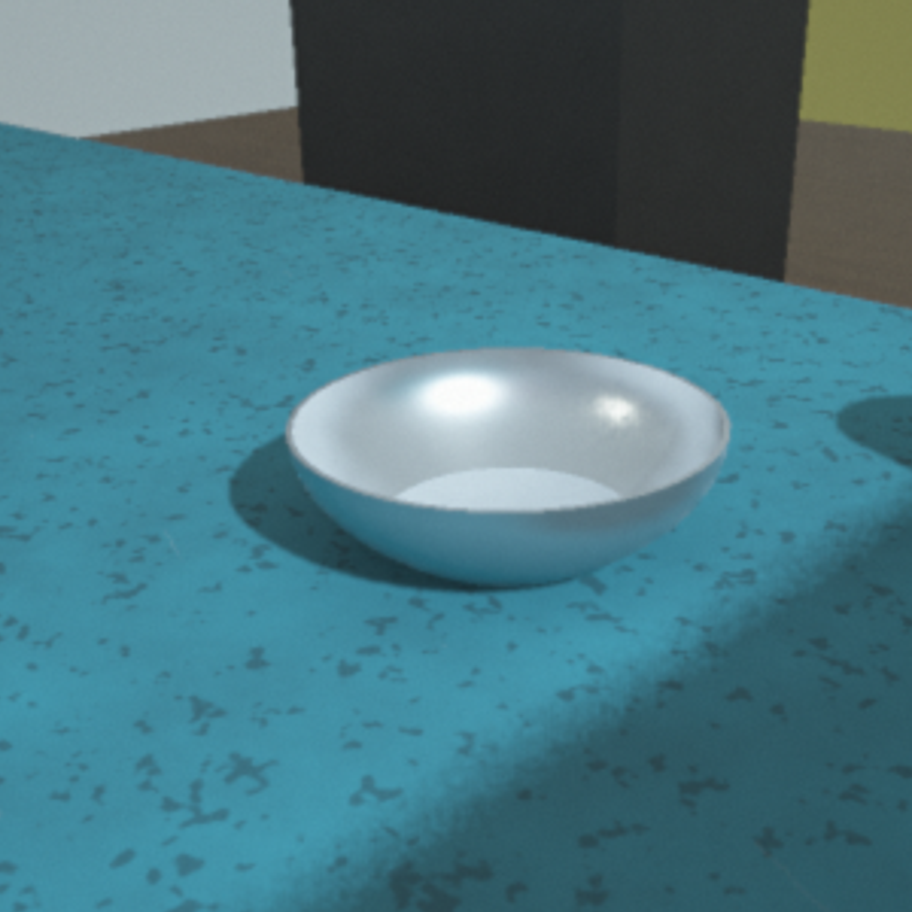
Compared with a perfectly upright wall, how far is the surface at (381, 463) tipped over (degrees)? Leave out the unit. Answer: 48
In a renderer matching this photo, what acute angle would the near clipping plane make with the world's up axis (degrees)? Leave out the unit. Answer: 23
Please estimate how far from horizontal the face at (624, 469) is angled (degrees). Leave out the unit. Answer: 39
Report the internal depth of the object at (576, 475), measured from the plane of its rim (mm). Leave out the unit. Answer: 37
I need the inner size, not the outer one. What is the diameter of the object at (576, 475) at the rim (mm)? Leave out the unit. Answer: 140
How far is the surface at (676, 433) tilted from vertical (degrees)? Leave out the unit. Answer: 31
